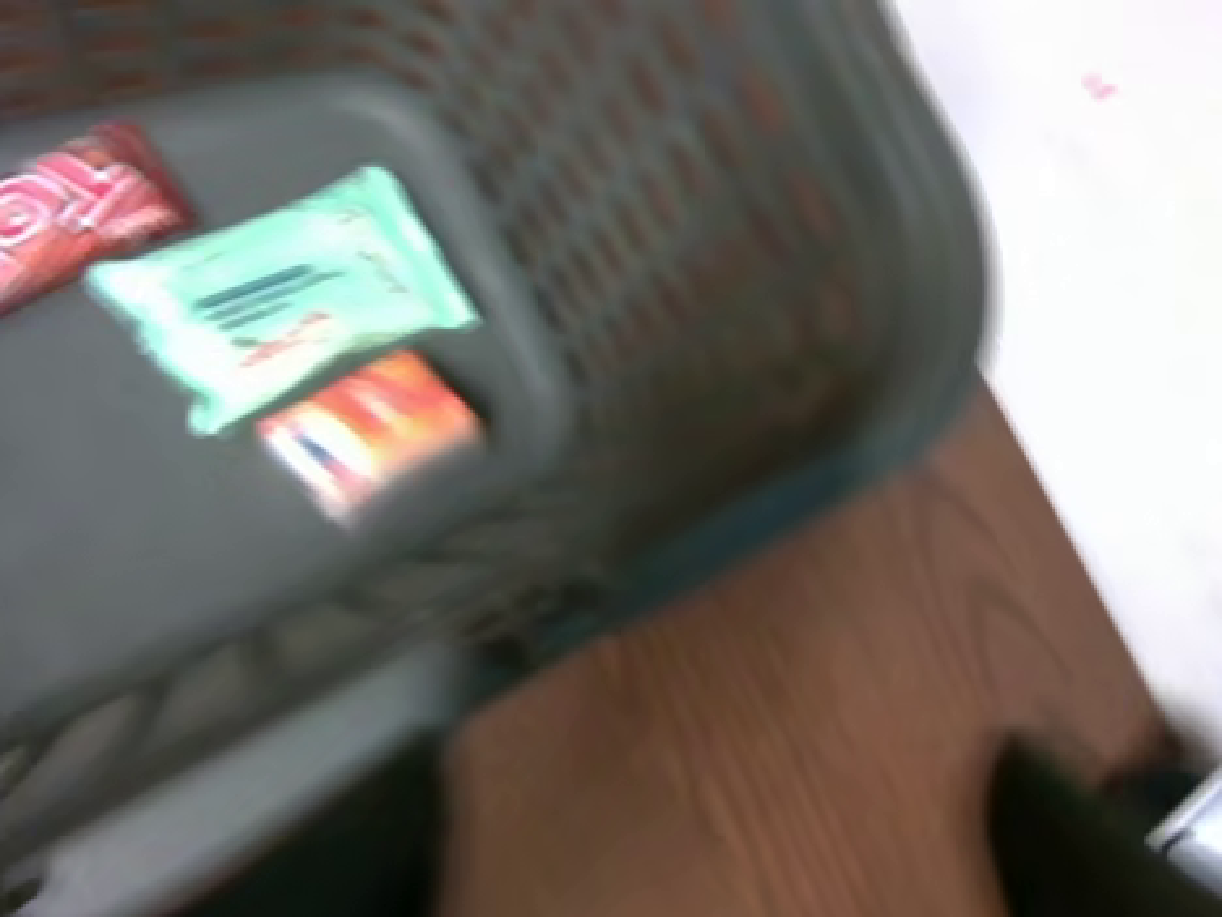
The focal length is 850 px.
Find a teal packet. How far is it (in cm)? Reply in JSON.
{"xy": [319, 283], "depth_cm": 37.7}
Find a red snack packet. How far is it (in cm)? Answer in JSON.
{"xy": [6, 239], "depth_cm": 32.7}
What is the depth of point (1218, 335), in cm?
46.9
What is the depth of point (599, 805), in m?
0.442
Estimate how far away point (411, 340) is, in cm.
40.4
